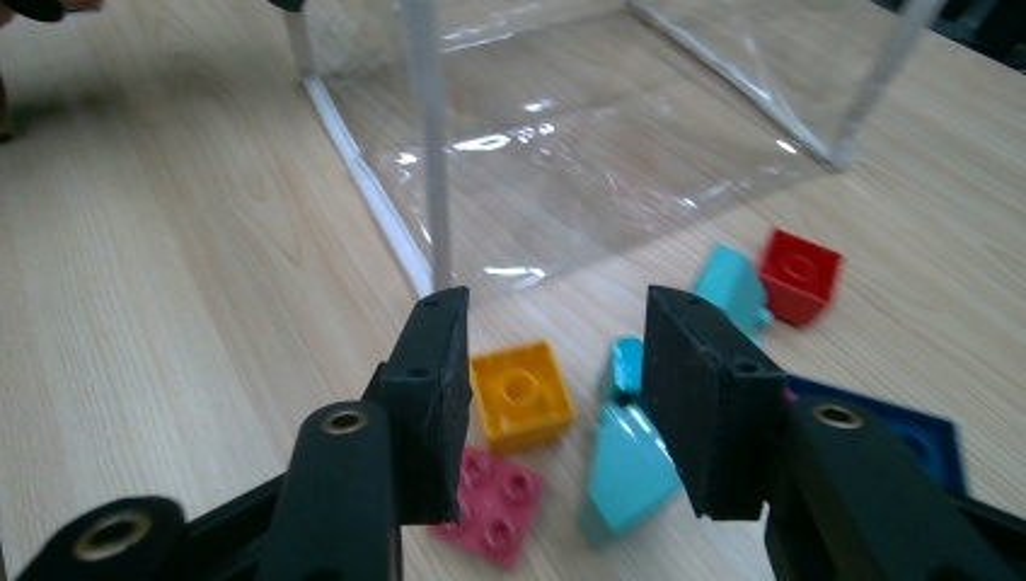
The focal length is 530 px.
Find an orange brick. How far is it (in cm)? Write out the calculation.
Pixel: (521, 390)
Endpoints: (510, 349), (534, 445)
Span in pixels = √((534 - 510)² + (445 - 349)²) = 99 px
True span ≈ 3.5 cm
Depth = focal length × true span / span in pixels = 530 × 3.5 / 99 = 18.7 cm
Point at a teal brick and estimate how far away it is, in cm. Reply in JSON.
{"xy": [627, 468], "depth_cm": 16.1}
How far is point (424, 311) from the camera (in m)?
0.10
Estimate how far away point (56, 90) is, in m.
0.30
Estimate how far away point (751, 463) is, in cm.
7.5
